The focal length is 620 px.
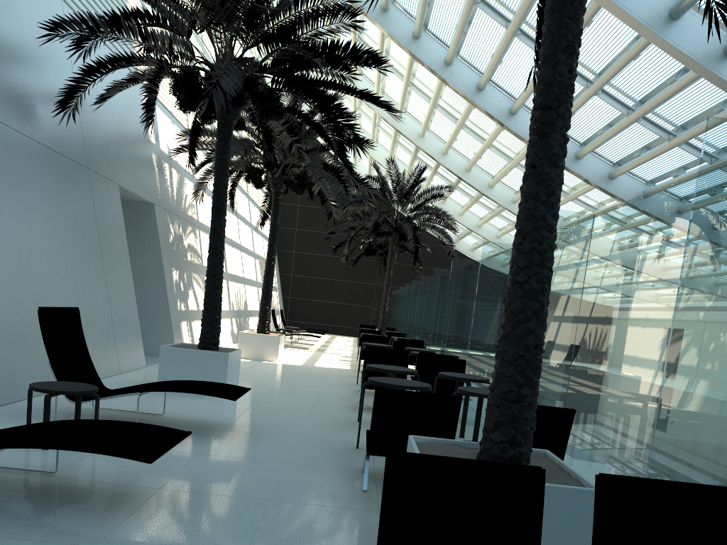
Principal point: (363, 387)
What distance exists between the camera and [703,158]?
318 centimetres

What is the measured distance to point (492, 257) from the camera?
8.82 m

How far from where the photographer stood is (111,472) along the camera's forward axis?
4859 millimetres

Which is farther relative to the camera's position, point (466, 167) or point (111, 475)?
point (466, 167)

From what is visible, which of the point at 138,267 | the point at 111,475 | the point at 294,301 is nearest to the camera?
the point at 111,475

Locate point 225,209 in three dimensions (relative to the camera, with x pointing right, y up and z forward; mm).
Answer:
(-2080, 2682, 9324)

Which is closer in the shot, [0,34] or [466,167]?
[0,34]

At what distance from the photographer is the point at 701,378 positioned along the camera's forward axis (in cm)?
332

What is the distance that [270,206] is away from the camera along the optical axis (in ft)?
54.3

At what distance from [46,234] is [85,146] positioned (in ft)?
7.82

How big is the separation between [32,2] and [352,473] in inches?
318

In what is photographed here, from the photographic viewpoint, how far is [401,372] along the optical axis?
7909mm

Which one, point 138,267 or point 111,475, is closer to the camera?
point 111,475

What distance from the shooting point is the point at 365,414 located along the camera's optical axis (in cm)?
898

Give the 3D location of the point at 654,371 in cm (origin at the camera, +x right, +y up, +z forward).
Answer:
(210, 12, 446)

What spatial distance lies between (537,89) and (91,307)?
766 cm

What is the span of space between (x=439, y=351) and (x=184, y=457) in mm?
9851

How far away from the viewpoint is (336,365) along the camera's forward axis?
1596 centimetres

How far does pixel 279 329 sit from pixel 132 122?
10495 mm

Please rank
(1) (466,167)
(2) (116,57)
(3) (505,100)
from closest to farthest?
(2) (116,57)
(3) (505,100)
(1) (466,167)

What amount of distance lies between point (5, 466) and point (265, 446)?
7.83ft

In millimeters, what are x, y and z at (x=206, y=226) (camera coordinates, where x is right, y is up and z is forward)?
(-4447, 4552, 17504)

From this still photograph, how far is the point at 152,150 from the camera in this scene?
13236 mm
